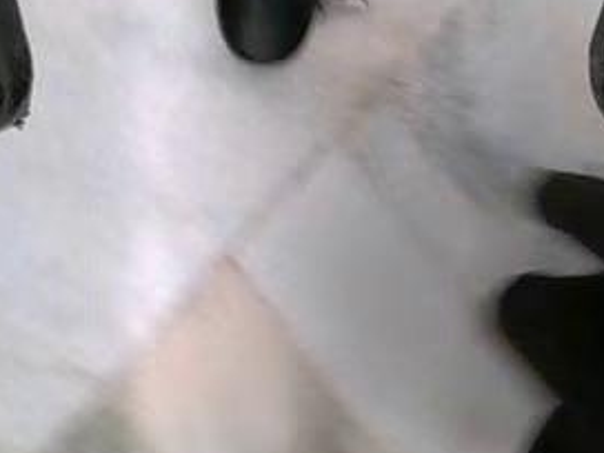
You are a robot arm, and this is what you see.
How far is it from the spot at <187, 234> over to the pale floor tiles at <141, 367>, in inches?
Around 4.0 in
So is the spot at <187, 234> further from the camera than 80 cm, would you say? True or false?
False
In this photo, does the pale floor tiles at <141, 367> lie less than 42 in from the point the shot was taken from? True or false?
True
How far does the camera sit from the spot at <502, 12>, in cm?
Around 60.6 cm
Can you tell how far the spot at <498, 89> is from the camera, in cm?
Around 61.4 cm
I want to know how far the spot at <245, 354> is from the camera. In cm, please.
Around 63.4 cm
